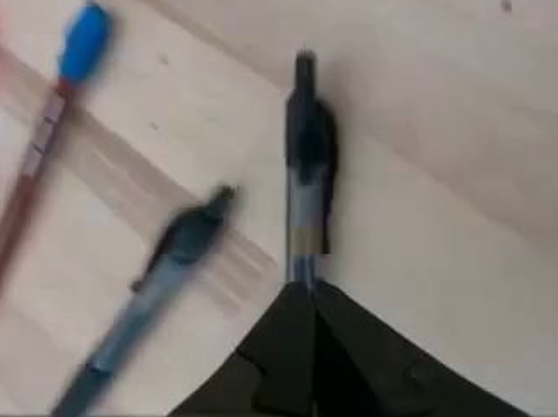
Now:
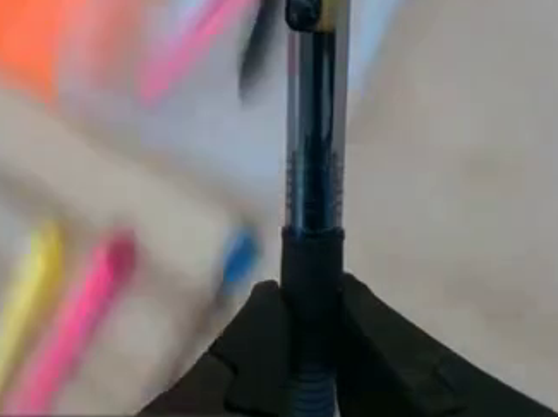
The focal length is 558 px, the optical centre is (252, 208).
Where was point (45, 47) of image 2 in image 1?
out of view
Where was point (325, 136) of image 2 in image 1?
moved
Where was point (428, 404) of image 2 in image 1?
on the gripper
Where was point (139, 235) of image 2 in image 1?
out of view
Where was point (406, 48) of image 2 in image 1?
out of view
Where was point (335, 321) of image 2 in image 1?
on the gripper
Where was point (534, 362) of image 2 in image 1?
[436, 193]
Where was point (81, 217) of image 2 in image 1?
out of view
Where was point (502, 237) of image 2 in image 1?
[418, 4]
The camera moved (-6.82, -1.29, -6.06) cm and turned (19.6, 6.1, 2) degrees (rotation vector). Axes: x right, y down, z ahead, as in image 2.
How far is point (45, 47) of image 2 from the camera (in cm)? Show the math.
In image 1: out of view, so can't triangulate
Estimated depth ~ 30.5 cm
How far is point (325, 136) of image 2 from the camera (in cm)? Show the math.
In image 1: it moved, so can't triangulate
Estimated depth ~ 9.0 cm
